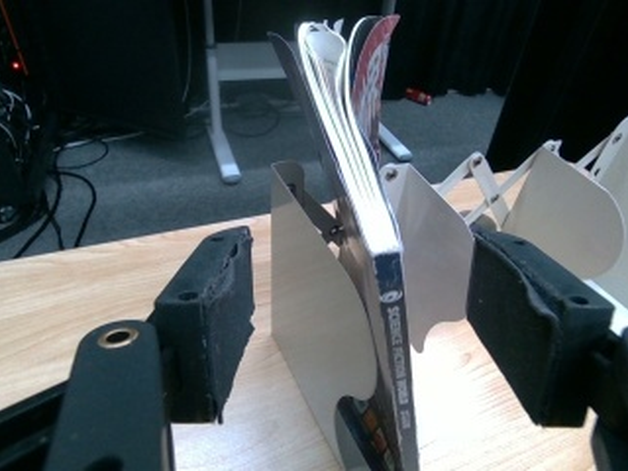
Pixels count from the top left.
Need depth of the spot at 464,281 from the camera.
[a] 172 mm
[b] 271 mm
b

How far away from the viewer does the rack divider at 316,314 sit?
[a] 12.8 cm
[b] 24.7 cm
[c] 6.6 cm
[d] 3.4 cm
b

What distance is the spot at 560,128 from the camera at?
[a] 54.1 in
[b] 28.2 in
a

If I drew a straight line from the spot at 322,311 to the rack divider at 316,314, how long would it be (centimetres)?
1.3 cm.

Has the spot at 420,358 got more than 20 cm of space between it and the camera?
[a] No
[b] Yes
b

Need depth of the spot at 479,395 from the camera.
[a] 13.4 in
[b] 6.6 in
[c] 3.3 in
a

